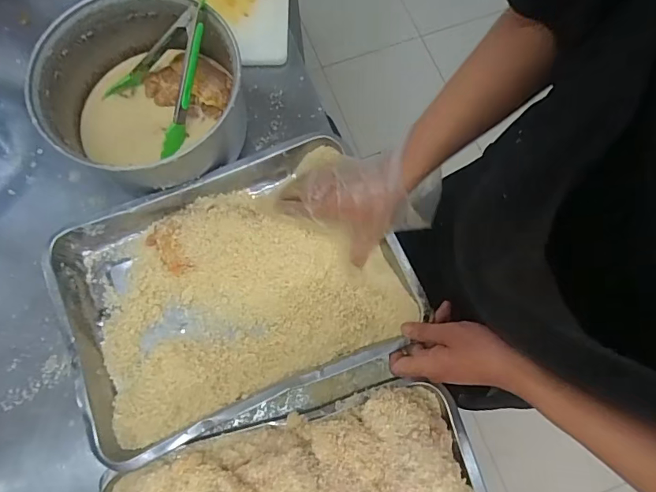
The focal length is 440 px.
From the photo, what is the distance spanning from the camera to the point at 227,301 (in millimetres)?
542

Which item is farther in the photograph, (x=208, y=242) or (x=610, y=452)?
(x=208, y=242)

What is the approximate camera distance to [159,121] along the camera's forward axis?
22.53 inches

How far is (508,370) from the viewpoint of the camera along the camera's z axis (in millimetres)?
408

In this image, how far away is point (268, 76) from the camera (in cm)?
62.8

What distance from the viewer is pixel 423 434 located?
1.423 ft

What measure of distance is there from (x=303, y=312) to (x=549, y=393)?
0.879 feet

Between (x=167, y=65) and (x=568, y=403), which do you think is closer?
(x=568, y=403)

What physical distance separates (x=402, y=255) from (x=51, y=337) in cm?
43.3

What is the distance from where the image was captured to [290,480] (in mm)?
412

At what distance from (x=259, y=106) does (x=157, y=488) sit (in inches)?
18.68

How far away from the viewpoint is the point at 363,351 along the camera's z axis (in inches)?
19.20

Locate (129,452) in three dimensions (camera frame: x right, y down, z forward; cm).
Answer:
(-21.1, 22.0, 47.1)

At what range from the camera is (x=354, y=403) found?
1.543 ft

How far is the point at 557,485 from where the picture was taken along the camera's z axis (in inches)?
50.25

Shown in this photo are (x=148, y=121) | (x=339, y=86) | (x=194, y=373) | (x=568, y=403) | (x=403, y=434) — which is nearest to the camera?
(x=568, y=403)

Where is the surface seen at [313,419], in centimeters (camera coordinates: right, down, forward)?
(-1.5, 18.1, 46.1)

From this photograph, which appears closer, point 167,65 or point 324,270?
point 324,270

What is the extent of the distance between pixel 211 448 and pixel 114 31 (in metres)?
0.503

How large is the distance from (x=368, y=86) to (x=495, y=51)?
143.5 centimetres

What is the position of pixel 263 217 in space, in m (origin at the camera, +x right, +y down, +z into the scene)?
(-0.079, -0.035, 0.544)

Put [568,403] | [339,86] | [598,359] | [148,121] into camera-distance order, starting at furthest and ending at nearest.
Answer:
[339,86]
[148,121]
[568,403]
[598,359]

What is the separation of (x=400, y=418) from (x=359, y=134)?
140.3cm
